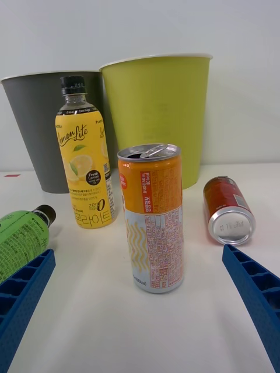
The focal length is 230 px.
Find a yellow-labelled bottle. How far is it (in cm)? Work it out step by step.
Location: (83, 155)
Edge pixels: (72, 76), (95, 228)
Apparent span = √((95 − 72)² + (228 − 76)²) = 154 px
Physical span ≈ 20.5 cm
Distance from the camera = focal length × physical span ÷ apparent span = 230 × 20.5 ÷ 154 = 30.6 cm
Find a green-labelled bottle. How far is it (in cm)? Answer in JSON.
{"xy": [20, 240], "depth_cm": 23.6}
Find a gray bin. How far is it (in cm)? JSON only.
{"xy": [35, 128], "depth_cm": 41.8}
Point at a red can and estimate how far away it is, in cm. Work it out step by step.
Location: (228, 208)
Edge pixels: (205, 216), (249, 207)
Apparent span = √((249 − 205)² + (216 − 207)²) = 45 px
Physical span ≈ 5.3 cm
Distance from the camera = focal length × physical span ÷ apparent span = 230 × 5.3 ÷ 45 = 27.1 cm
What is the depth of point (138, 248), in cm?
20.1
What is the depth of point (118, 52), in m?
0.500
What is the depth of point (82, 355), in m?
0.171
